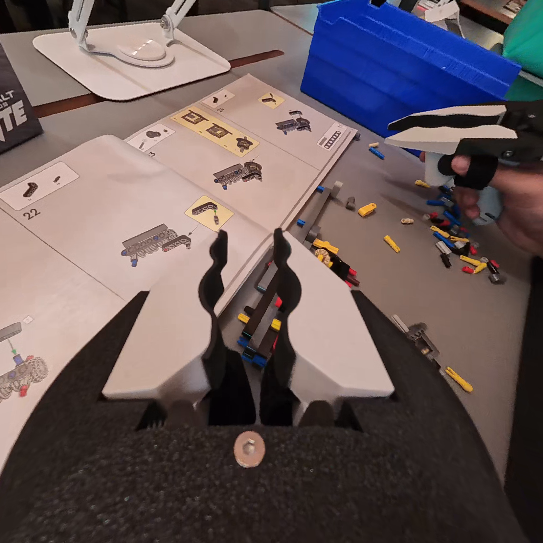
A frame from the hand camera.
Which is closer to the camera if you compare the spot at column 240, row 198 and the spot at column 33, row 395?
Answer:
The nearer to the camera, of the spot at column 240, row 198 and the spot at column 33, row 395, is the spot at column 33, row 395.
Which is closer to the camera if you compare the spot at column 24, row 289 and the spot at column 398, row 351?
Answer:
The nearer to the camera, of the spot at column 24, row 289 and the spot at column 398, row 351, is the spot at column 398, row 351.
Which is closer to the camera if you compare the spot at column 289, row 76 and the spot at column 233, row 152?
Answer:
The nearer to the camera, of the spot at column 289, row 76 and the spot at column 233, row 152, is the spot at column 233, row 152.
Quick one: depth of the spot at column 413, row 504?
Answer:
From the lens, the spot at column 413, row 504 is about 4.6 cm away.
